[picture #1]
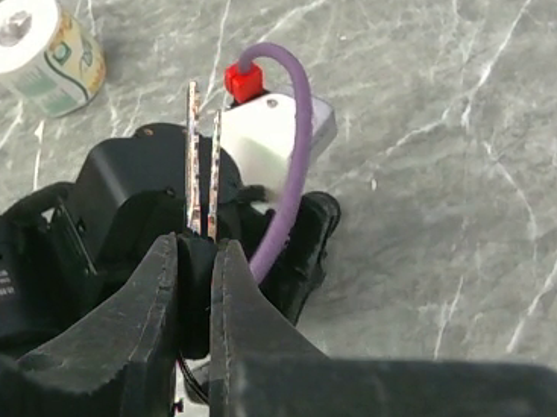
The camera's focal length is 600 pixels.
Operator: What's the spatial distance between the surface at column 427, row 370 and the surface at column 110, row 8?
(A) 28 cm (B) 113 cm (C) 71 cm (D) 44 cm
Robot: C
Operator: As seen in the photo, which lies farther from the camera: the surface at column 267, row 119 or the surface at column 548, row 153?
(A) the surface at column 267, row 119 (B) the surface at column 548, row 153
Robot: B
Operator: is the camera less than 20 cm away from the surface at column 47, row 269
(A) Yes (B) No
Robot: B
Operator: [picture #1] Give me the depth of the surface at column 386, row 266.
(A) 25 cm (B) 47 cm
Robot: B
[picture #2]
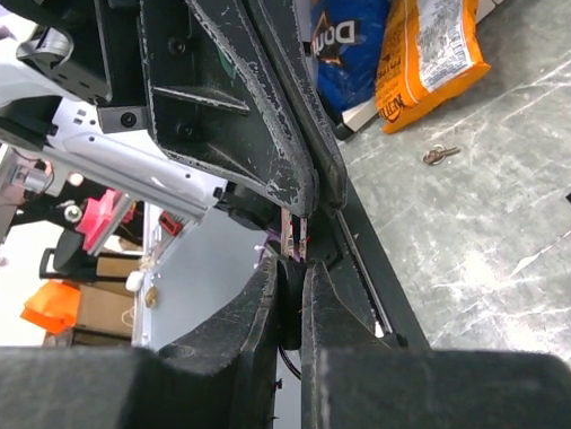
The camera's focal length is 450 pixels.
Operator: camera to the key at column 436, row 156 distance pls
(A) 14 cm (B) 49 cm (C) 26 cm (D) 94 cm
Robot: B
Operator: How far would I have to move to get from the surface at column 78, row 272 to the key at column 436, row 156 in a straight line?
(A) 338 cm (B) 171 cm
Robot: B
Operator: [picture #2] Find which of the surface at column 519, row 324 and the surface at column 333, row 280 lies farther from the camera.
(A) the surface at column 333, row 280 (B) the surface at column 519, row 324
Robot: A
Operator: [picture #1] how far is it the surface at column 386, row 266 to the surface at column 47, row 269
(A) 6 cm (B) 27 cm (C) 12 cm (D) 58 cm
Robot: B
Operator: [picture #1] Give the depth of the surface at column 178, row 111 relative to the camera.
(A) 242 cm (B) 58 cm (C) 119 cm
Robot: B
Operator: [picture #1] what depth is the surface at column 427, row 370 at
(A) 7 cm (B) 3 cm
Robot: B
